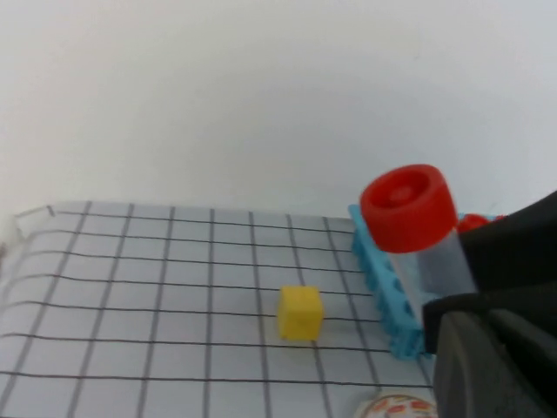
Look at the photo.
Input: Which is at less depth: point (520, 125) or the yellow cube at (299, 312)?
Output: the yellow cube at (299, 312)
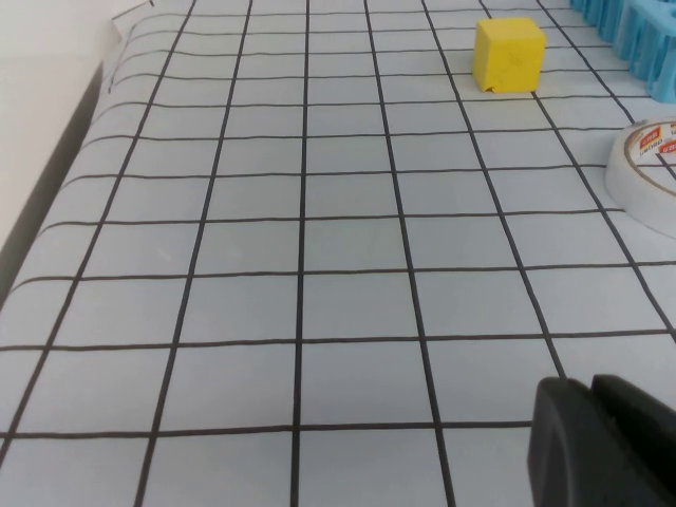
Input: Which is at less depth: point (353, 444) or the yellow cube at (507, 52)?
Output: point (353, 444)
